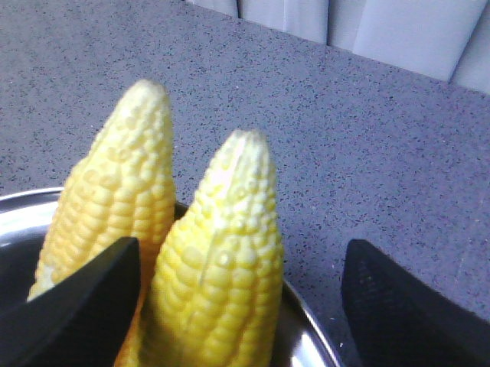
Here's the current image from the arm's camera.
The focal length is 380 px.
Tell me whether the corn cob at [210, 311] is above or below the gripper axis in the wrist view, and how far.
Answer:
Down 0.4 centimeters.
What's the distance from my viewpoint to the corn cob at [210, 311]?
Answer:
10.6 centimeters.
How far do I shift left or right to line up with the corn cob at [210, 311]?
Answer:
Left 1.0 centimeters.
